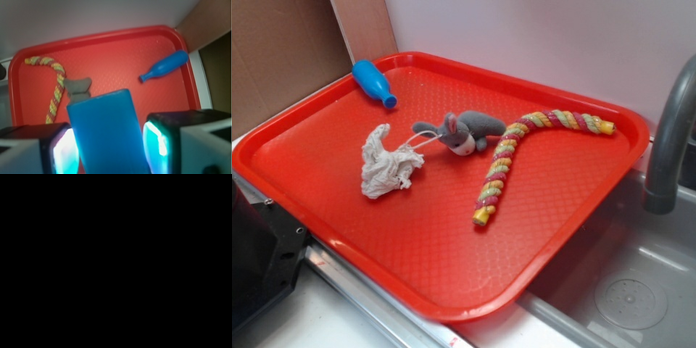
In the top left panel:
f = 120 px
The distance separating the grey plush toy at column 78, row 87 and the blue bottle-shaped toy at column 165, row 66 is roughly 187 mm.
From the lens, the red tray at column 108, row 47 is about 280 mm away.
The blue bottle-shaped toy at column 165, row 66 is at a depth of 250 mm.
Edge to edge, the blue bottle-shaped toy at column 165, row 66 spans 33 mm.
